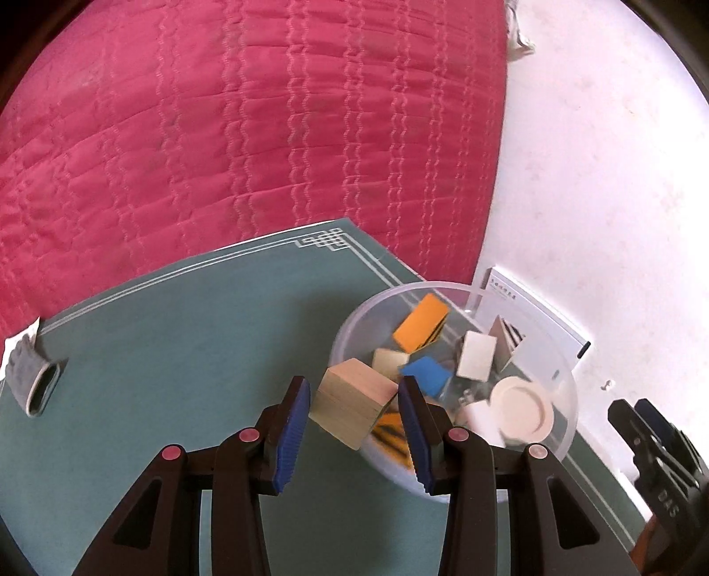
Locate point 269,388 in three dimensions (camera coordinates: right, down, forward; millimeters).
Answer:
(-75, 67, 222)

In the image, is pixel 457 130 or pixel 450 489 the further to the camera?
pixel 457 130

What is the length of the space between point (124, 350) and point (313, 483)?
26.4 centimetres

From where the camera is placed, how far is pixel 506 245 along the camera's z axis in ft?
2.428

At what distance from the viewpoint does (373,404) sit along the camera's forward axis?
10.7cm

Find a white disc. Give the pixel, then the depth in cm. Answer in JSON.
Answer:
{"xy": [523, 410], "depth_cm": 18.6}

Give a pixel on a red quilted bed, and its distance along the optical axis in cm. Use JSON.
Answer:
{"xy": [244, 133], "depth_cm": 32.2}

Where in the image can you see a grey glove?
(33, 381)

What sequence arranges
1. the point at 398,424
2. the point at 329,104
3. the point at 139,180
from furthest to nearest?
the point at 329,104 > the point at 139,180 > the point at 398,424

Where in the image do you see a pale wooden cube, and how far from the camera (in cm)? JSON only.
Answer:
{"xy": [355, 406], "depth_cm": 11.1}

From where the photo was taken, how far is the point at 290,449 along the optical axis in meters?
0.082

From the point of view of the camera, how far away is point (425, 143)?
48.2 cm

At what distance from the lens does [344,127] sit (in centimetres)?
39.3

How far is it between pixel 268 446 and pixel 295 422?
0.062ft

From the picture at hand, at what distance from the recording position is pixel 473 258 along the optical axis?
806 millimetres

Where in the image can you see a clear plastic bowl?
[350,326]

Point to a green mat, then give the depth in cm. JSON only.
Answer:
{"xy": [177, 355], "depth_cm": 23.9}

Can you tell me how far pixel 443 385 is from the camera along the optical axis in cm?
21.7

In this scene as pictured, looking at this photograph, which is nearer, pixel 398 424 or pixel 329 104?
pixel 398 424

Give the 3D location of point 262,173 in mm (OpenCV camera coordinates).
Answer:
(-149, -221, 379)

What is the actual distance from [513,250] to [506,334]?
0.631m

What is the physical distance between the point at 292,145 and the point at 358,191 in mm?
158

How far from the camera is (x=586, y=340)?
55.3cm
